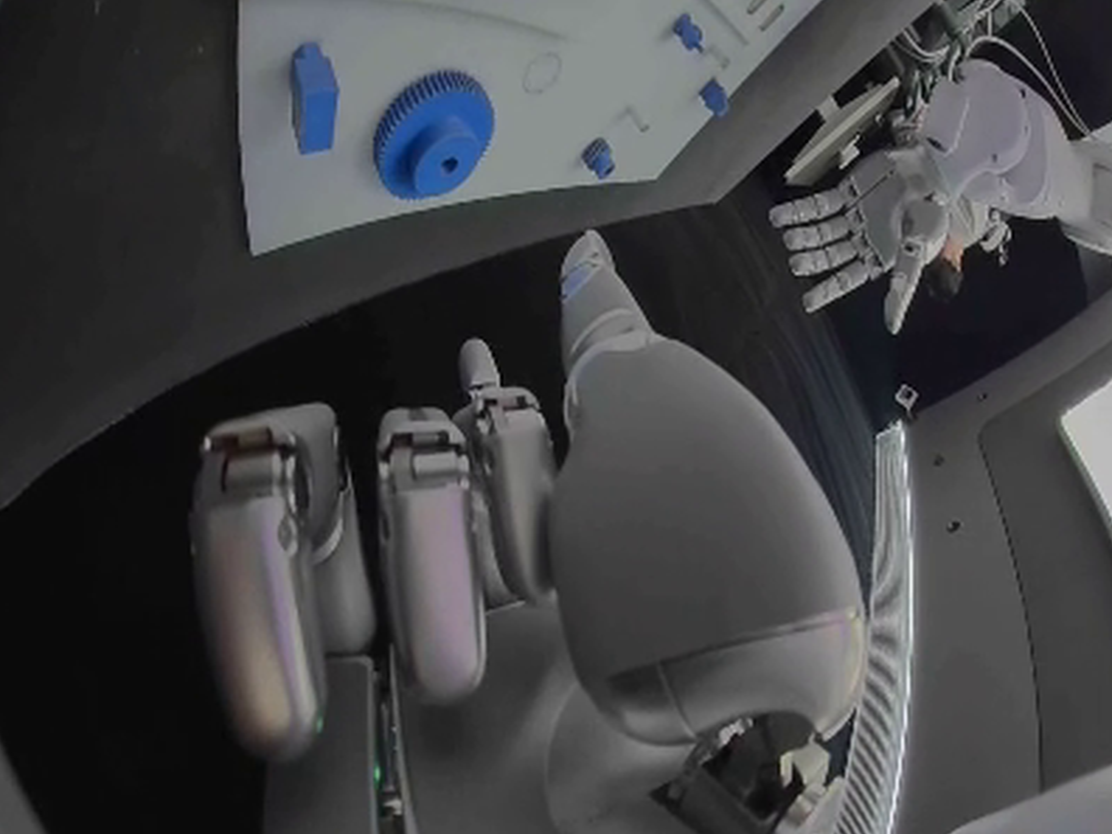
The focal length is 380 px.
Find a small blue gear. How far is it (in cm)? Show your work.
Position in the image: (439, 127)
Edge pixels: (393, 194), (470, 80)
Size in the image = √((470 - 393)² + (194 - 80)²) = 138 px
Physical size ≈ 5.9 cm
Depth = focal length · physical size / size in the image = 380 · 5.9 / 138 = 16.2 cm
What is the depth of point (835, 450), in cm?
171.8
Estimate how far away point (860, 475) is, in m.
1.951
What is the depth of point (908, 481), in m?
2.015
